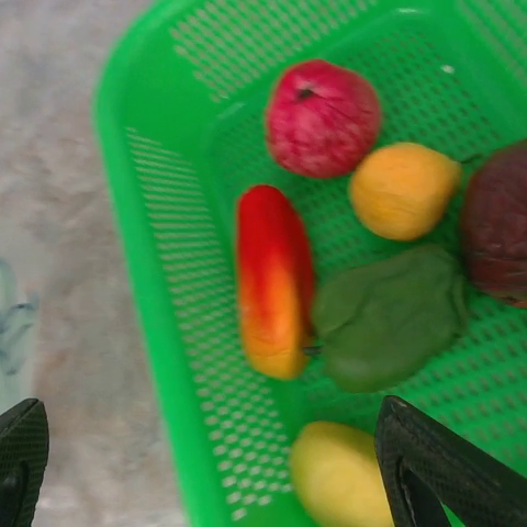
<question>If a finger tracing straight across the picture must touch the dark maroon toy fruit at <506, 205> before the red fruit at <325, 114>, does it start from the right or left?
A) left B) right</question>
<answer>B)</answer>
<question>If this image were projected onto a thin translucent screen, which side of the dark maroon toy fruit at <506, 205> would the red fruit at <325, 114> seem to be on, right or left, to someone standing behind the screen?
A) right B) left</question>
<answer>A)</answer>
